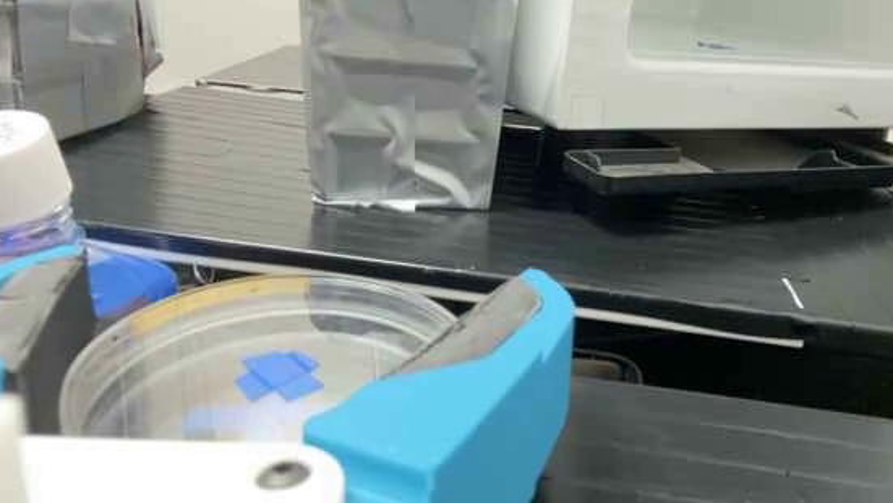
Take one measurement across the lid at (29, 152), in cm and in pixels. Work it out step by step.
Real size ≈ 3.9 cm
Opposite edges: (29, 112), (29, 221)
Apparent size = 221 - 112 = 109 px
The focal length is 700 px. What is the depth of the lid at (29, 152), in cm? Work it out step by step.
Depth = focal length · real size / apparent size = 700 · 3.9 / 109 = 25.0 cm
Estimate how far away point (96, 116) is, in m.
0.409
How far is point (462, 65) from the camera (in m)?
0.327
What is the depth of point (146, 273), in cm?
27.3
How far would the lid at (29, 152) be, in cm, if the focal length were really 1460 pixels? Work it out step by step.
Depth = focal length · real size / apparent size = 1460 · 3.9 / 109 = 52.2 cm
